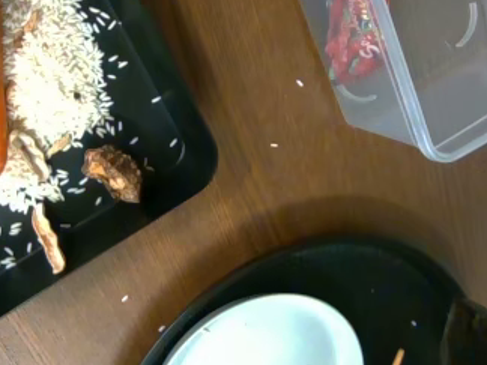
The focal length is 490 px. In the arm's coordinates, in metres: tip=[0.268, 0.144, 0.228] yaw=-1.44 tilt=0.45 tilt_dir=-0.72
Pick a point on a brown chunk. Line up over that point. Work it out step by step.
Brown chunk: at (111, 168)
Going straight down, the gripper lands at: (84, 150)
Error right in the image ~ 0.015 m
Error up in the image ~ -0.010 m
Image right, in the arm's axes = (cos(yaw), sin(yaw)) = (cos(-1.44), sin(-1.44)) = (0.130, -0.991)
Image up, in the arm's axes = (-sin(yaw), cos(yaw)) = (0.991, 0.130)
Move = error right * image right + error up * image up = 0.015 * (0.130, -0.991) + (-0.010) * (0.991, 0.130) = (-0.008, -0.016) m
New position = tip + move = (0.268, 0.144) + (-0.008, -0.016) = (0.260, 0.128) m
Distance to move = sqrt((-0.008)**2 + (-0.016)**2) = 0.018 m
Lined up before the move (within 0.02 m)? 0.018 < 0.02, so yes
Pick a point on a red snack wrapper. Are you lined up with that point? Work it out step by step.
Red snack wrapper: at (352, 48)
Going straight down, the gripper lands at: (84, 150)
Error right in the image ~ 0.165 m
Error up in the image ~ 0.066 m
Image right, in the arm's axes = (cos(yaw), sin(yaw)) = (cos(-1.44), sin(-1.44)) = (0.130, -0.991)
Image up, in the arm's axes = (-sin(yaw), cos(yaw)) = (0.991, 0.130)
Move = error right * image right + error up * image up = 0.165 * (0.130, -0.991) + 0.066 * (0.991, 0.130) = (0.087, -0.155) m
New position = tip + move = (0.268, 0.144) + (0.087, -0.155) = (0.355, -0.011) m
Distance to move = sqrt(0.087**2 + (-0.155)**2) = 0.178 m
Lined up (within 0.02 m)? 0.178 >= 0.02, so no
